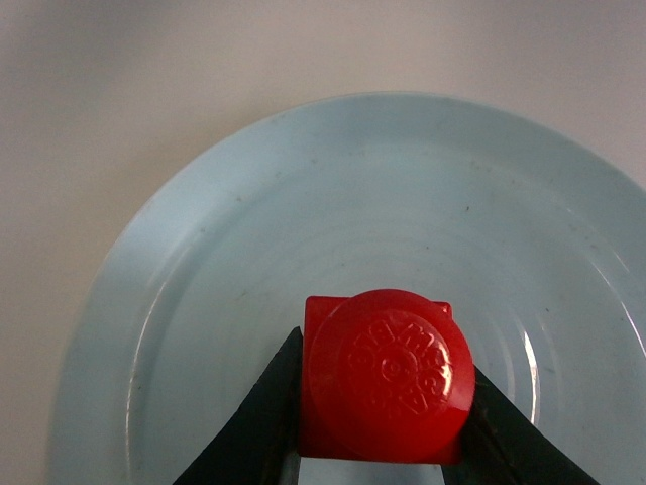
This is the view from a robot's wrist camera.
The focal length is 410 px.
The distance of the point at 203,393 from the red block @ 389,379 is about 8.1 cm.
Comparing how far the red block @ 389,379 and the pale blue plate @ 203,263 are from the camera, the nearer is the red block.
The camera sees the point at 229,431 at a depth of 6.7 cm.
